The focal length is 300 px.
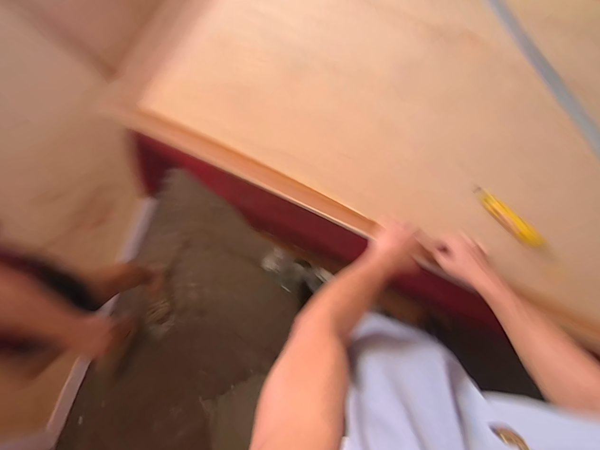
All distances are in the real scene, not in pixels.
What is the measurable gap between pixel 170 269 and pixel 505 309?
1.337 m

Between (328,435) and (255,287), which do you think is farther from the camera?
(255,287)

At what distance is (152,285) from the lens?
4.571ft

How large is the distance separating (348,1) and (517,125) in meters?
0.540

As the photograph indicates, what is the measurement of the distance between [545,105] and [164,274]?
148.6cm

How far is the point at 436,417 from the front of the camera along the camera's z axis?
220 mm

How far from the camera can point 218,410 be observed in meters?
1.251

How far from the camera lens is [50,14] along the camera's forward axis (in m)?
1.108

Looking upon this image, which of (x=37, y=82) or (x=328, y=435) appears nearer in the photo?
(x=328, y=435)

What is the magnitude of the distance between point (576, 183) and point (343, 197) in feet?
1.592

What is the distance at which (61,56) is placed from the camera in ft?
3.838

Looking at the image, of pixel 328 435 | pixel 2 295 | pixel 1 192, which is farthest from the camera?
pixel 1 192

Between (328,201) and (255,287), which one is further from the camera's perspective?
(255,287)

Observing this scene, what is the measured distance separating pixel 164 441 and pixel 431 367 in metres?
1.446

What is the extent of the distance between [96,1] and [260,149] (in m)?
1.090

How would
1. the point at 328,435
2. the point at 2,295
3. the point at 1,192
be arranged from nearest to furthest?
the point at 328,435 < the point at 2,295 < the point at 1,192

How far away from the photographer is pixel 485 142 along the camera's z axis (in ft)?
2.206

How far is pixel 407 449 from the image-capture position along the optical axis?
0.189 m

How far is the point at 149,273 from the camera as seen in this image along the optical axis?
139.4 cm

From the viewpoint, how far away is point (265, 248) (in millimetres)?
1433

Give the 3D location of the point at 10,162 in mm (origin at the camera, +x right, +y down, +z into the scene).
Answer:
(-1068, -230, 1113)

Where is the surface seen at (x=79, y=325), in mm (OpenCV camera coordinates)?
(-442, 203, 606)

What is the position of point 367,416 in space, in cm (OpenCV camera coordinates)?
(5.1, 14.4, 22.8)
